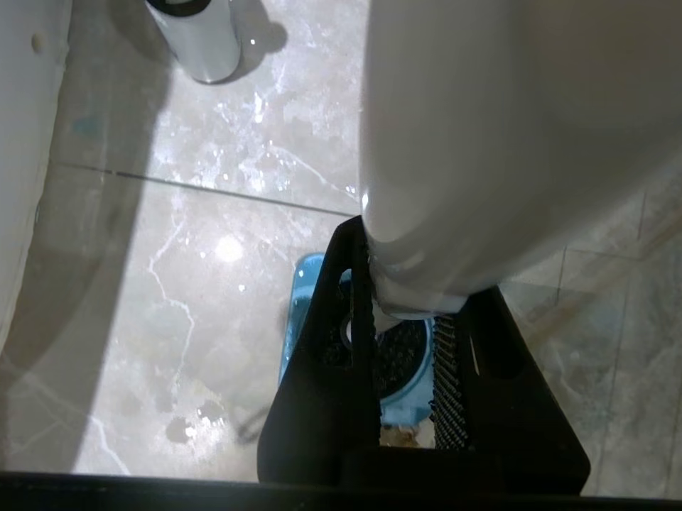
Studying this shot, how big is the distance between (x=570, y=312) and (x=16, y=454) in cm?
56.0

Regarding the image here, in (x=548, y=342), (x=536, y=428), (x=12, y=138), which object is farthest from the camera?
(x=548, y=342)

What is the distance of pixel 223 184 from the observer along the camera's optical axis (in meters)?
0.446

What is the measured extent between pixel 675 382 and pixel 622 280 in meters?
0.126

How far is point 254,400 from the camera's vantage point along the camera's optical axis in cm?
44.8

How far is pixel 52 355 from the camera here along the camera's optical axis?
1.437 ft

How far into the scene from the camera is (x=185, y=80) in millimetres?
446

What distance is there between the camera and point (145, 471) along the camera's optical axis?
17.58 inches

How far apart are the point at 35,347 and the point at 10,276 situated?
70 millimetres

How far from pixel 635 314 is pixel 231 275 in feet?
1.388

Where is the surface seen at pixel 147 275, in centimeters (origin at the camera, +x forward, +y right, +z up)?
(44.3, -18.4, -1.9)

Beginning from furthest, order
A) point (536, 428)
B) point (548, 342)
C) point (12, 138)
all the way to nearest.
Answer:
1. point (548, 342)
2. point (12, 138)
3. point (536, 428)

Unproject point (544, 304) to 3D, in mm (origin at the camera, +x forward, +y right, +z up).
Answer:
(469, 211, -51)

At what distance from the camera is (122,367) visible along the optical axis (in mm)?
442

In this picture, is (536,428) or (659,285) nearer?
(536,428)

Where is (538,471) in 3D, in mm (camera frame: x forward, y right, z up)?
(66, 29, -32)

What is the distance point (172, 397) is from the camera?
44.5 centimetres

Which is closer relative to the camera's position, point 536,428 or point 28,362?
point 536,428

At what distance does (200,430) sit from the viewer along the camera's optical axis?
1.466 ft

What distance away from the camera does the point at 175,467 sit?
17.64 inches

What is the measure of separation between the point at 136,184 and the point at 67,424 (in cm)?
23.7

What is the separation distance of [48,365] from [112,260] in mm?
116
